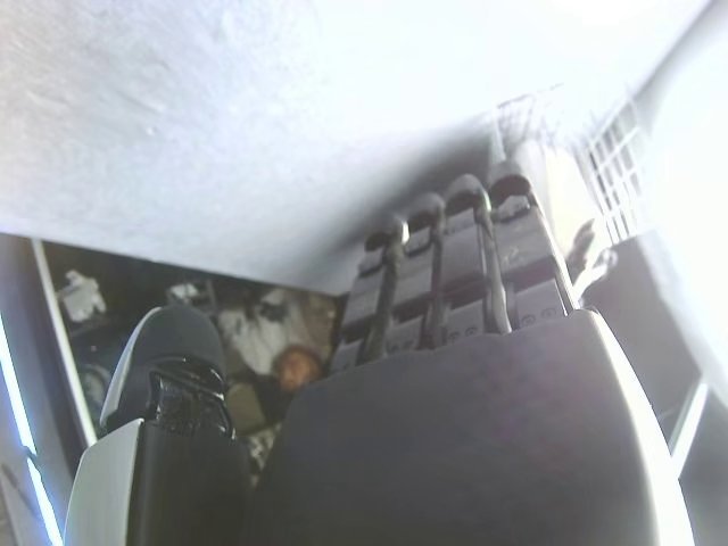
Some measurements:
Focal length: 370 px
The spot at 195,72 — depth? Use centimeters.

20.3 centimeters or so.

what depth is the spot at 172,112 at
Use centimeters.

Roughly 22.1 centimeters from the viewpoint.

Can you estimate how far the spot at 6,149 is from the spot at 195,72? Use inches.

roughly 4.3 inches

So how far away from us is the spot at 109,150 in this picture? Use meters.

About 0.228 meters.

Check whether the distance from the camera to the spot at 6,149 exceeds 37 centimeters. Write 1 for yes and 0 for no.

0

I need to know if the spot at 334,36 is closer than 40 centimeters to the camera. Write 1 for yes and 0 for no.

1

